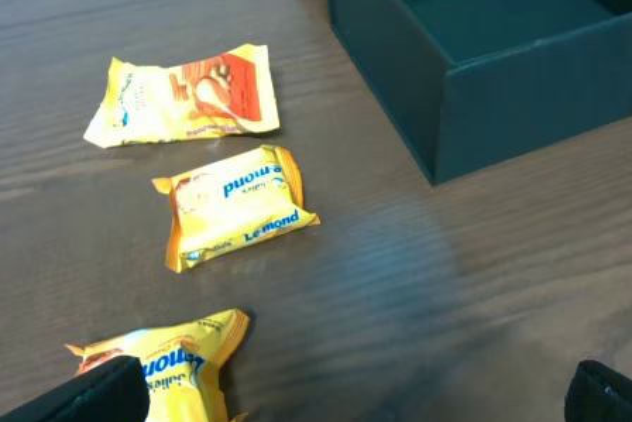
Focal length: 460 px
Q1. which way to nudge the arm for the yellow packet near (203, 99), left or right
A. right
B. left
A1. B.

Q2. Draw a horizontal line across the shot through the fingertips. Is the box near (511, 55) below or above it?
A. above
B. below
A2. A.

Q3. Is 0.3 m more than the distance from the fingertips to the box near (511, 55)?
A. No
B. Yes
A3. B.

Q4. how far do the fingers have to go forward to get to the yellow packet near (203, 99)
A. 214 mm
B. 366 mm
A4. A.

